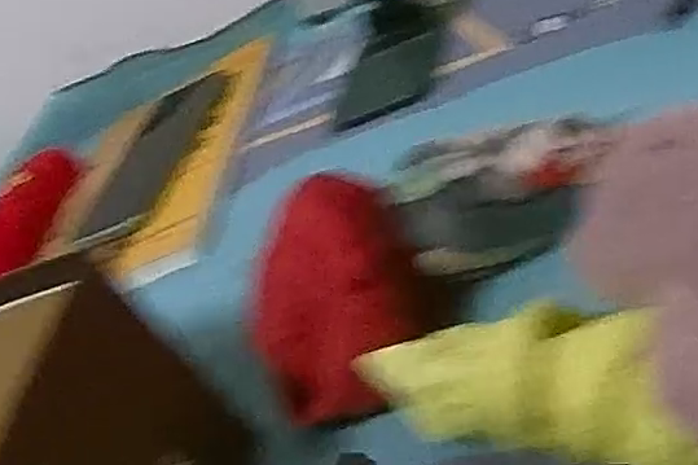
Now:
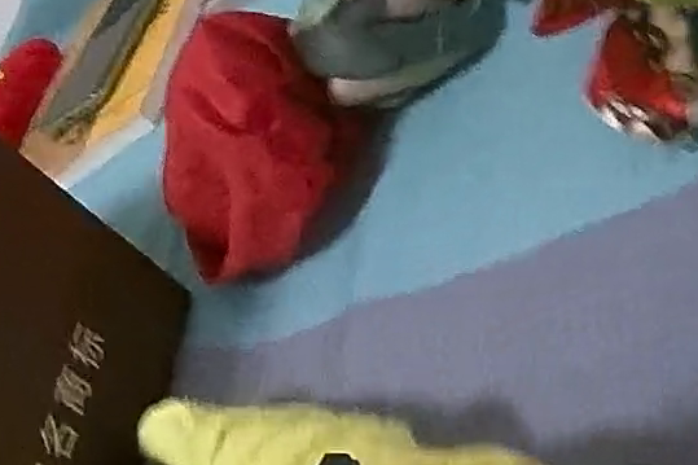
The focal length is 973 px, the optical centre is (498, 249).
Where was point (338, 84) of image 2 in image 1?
[432, 255]
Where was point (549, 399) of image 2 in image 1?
out of view
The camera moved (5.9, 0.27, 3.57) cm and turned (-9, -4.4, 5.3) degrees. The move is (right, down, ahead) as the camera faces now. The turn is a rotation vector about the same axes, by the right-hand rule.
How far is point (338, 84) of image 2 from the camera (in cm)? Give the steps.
In image 1: (432, 255)
Lens distortion: small
Corrected for the turn = (432, 255) rotated by (9, 4.4, -5.3) degrees = (500, 104)
Shift in x = 500 - 338 = 162 px
Pixels from centre = 500 - 498 = 2 px
Depth = (focal length * move right - pixels from centre * move ahead) / shift = (973 * 5.9 - 2 * 3.57) / 162 = (5740.7 - 7.14) / 162 = 5733.56 / 162 = 35.4 cm
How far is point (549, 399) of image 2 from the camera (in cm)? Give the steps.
In image 1: out of view, so can't triangulate
Estimated depth ~ 24.6 cm
